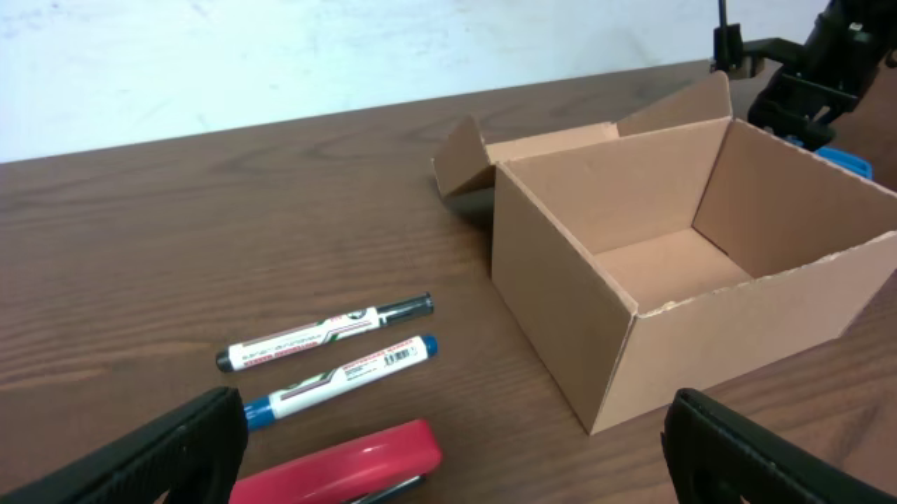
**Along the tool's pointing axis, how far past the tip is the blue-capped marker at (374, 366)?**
~14.3 cm

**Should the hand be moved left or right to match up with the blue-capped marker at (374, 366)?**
left

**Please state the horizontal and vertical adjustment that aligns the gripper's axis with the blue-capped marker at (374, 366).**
left by 4.5 cm, down by 10.8 cm

